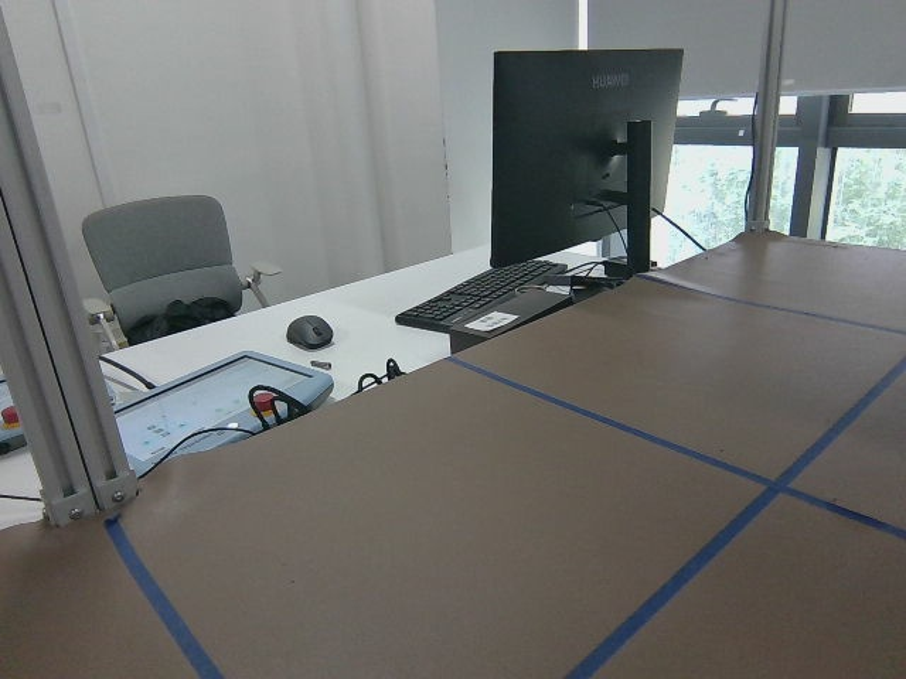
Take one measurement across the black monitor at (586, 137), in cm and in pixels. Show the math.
True size ≈ 30.2 cm
Edge pixels: (584, 241), (588, 52)
Size in pixels = √((588 - 584)² + (241 - 52)²) = 189 px
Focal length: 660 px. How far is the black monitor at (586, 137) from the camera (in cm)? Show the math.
Depth = focal length · true size / size in pixels = 660 · 30.2 / 189 = 105.5 cm
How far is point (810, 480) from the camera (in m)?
0.518
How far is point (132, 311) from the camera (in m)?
2.092
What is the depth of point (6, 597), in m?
0.455
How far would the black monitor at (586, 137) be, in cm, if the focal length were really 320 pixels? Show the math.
Depth = focal length · true size / size in pixels = 320 · 30.2 / 189 = 51.1 cm
